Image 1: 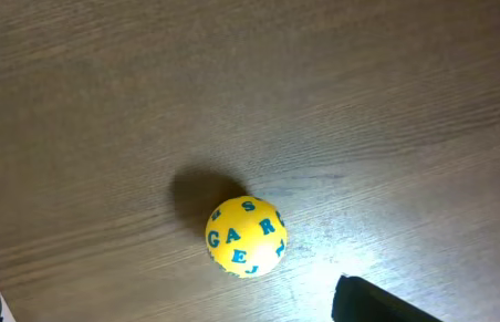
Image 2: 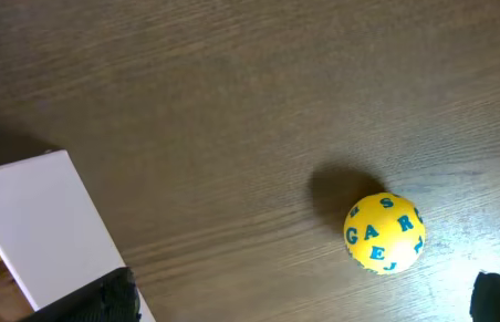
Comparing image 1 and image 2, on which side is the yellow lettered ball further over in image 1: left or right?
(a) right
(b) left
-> b
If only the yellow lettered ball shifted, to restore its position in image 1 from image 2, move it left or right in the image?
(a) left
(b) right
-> a
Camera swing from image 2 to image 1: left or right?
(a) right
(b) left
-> a
